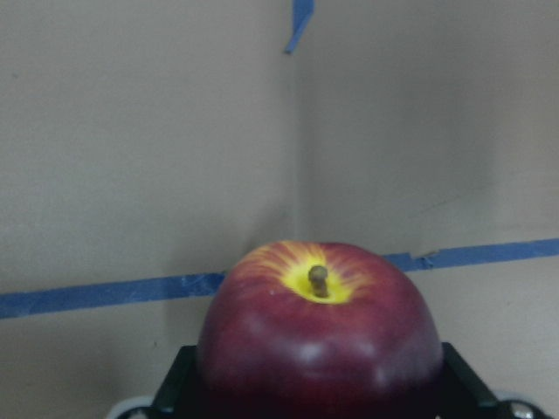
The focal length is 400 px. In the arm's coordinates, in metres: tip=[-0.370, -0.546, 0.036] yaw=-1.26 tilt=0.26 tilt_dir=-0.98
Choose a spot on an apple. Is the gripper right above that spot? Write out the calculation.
Apple: pixel (317, 331)
Where the gripper would land: (313, 356)
Offset right in the picture: about -0.008 m
Offset up in the picture: about 0.020 m
Picture right, in the arm's axes = (cos(yaw), sin(yaw)) = (cos(-1.26), sin(-1.26)) = (0.306, -0.952)
Picture up, in the arm's axes = (-sin(yaw), cos(yaw)) = (0.952, 0.306)
Move = offset right * picture right + offset up * picture up = -0.008 * (0.306, -0.952) + 0.020 * (0.952, 0.306) = (0.017, 0.014) m
New position = tip + move = (-0.370, -0.546) + (0.017, 0.014) = (-0.353, -0.532) m
Length of the move = sqrt(0.017^2 + 0.014^2) = 0.022 m
Lined up (within 0.02 m)? 0.022 >= 0.02, so no
